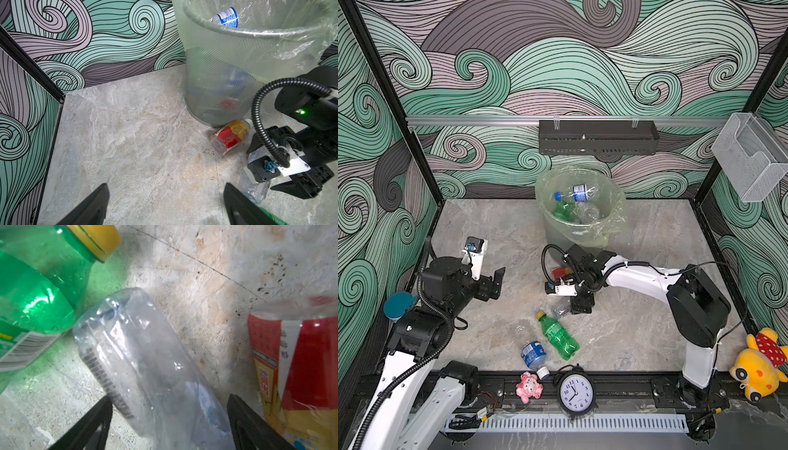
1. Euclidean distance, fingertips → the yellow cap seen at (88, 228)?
0.108 m
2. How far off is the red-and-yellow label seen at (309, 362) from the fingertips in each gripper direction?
0.077 m right; 0.037 m up; 0.003 m back
